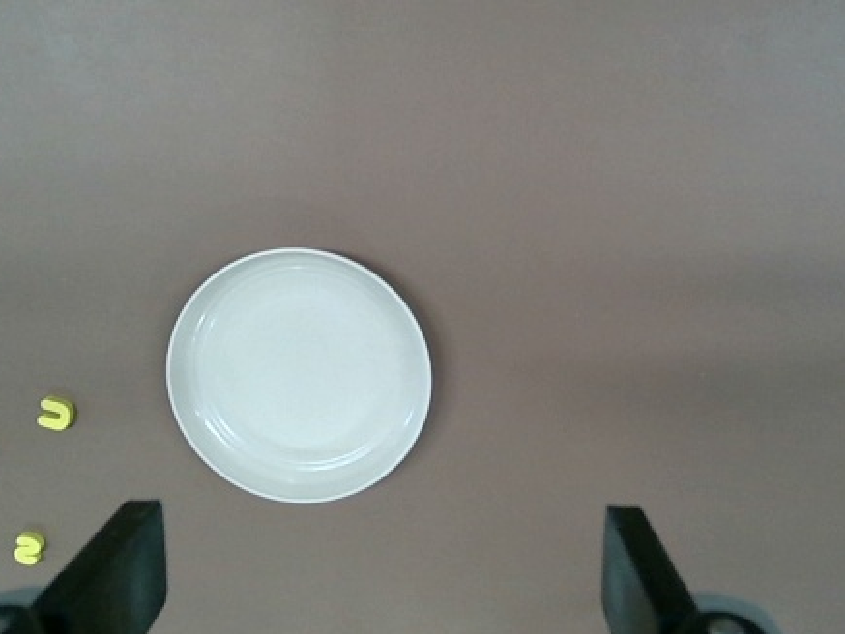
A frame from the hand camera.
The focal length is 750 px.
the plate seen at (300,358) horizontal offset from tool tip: 92mm left
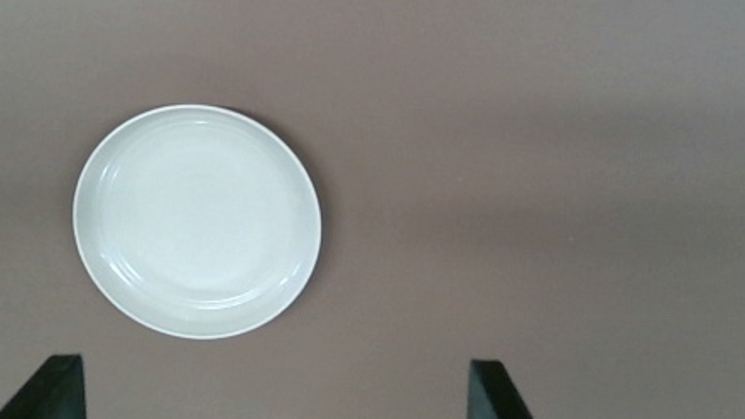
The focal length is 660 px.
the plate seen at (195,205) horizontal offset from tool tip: 93mm left
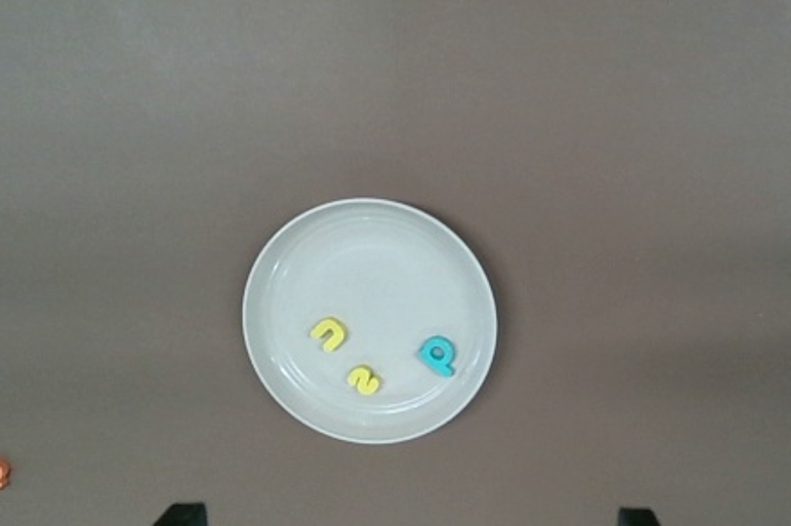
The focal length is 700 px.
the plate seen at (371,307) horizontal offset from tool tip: 60mm left
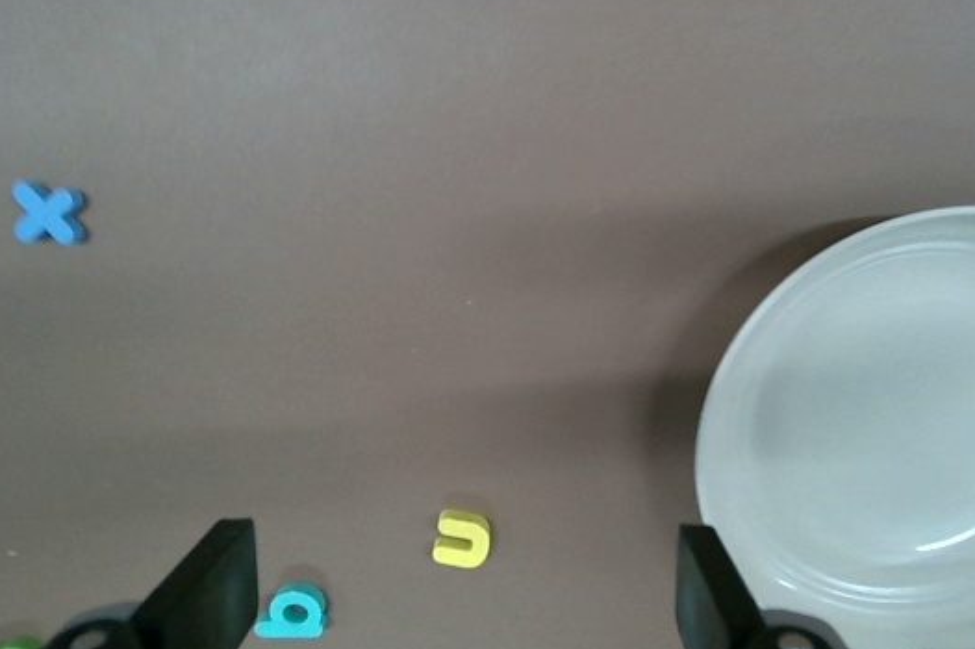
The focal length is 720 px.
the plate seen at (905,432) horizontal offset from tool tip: 177mm right
